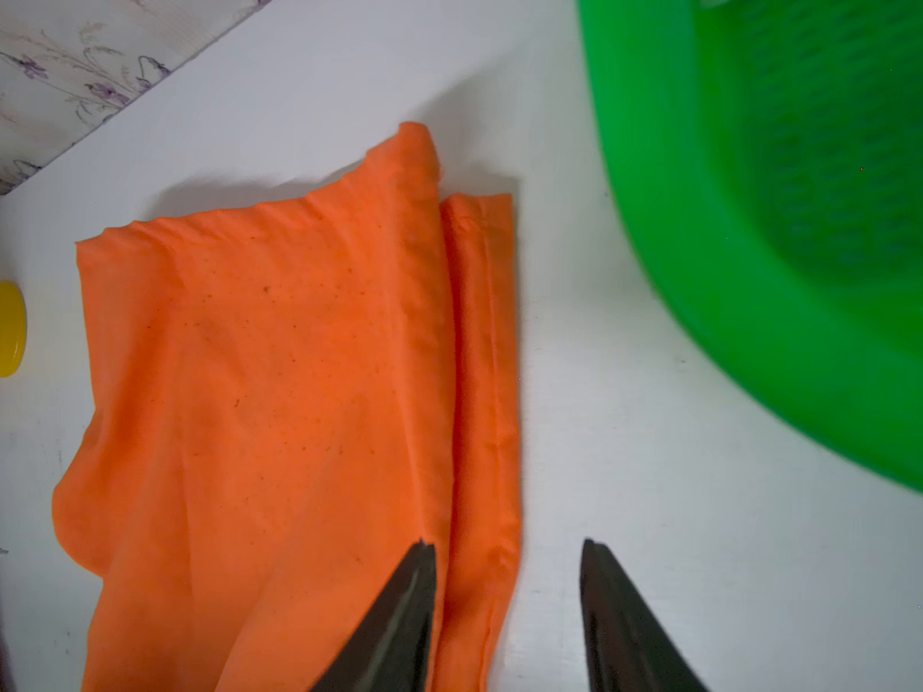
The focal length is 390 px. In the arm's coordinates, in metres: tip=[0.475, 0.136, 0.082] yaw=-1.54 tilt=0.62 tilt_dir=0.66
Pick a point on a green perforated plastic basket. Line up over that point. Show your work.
Green perforated plastic basket: at (826, 142)
Going straight down, the gripper lands at: (569, 476)
Offset right in the picture ≈ 0.088 m
Offset up in the picture ≈ 0.114 m
Picture right, in the arm's axes = (cos(yaw), sin(yaw)) = (cos(-1.54), sin(-1.54)) = (0.031, -1.000)
Picture up, in the arm's axes = (-sin(yaw), cos(yaw)) = (1.000, 0.031)
Move = offset right × picture right + offset up × picture up = 0.088 × (0.031, -1.000) + 0.114 × (1.000, 0.031) = (0.117, -0.084) m
Goal = tip + move = (0.475, 0.136) + (0.117, -0.084) = (0.592, 0.052) m
Length of the move = √(0.117² + (-0.084)²) = 0.144 m
Lined up before moving (within 0.02 m)? 0.144 ≥ 0.02, so no
